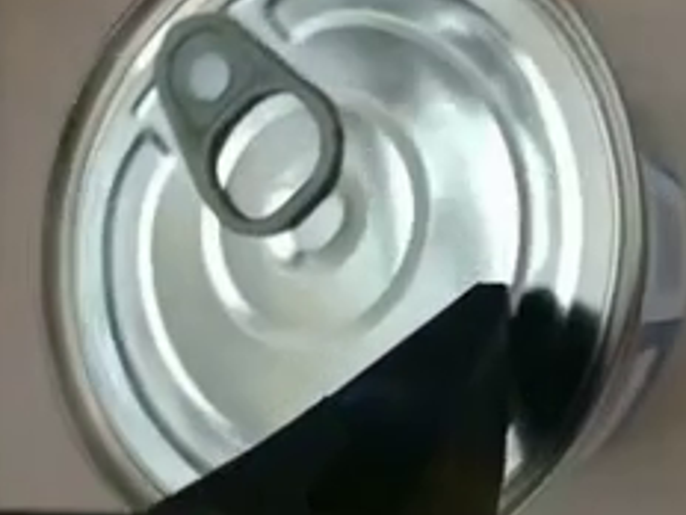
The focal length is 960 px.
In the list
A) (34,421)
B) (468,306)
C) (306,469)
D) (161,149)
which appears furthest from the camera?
(34,421)

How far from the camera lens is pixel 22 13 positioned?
8.26 inches

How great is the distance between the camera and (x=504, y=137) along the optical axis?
11.1 centimetres

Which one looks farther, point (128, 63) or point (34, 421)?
point (34, 421)

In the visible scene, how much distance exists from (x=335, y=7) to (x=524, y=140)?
30mm

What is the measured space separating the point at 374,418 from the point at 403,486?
11 mm

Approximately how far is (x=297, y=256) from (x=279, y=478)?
5.6cm

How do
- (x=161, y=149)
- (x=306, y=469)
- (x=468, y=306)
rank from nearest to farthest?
(x=306, y=469) → (x=468, y=306) → (x=161, y=149)

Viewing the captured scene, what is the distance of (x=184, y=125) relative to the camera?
0.123 meters

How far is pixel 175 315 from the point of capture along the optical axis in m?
0.129

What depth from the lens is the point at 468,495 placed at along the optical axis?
7.8cm

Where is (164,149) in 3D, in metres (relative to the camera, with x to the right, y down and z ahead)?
(-0.022, -0.014, 0.130)

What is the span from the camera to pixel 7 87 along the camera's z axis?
21.0 centimetres

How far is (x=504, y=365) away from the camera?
9.4 cm

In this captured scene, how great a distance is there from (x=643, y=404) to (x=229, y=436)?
2.30 inches

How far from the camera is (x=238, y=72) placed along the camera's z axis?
12.1 cm

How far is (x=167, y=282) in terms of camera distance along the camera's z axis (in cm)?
12.9

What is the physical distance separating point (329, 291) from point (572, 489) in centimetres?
5.2

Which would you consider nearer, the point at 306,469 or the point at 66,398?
the point at 306,469

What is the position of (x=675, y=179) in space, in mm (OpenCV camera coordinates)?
(49, -11, 137)

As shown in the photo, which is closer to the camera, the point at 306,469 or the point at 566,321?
the point at 306,469

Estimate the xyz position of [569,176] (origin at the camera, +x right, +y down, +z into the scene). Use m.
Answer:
(0.025, -0.009, 0.106)

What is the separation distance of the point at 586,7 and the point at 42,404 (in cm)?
12.5
